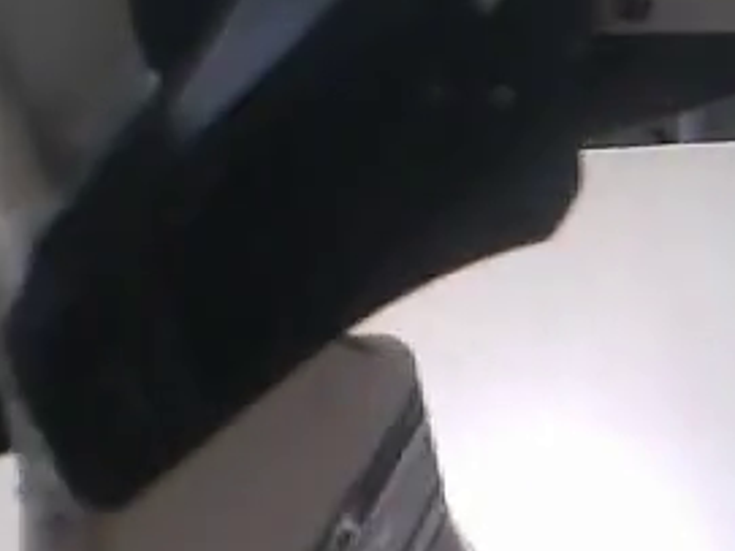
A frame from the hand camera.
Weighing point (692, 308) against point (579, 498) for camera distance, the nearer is point (579, 498).
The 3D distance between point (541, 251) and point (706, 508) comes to 24.8 cm.
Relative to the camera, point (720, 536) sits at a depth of 53.0 cm.
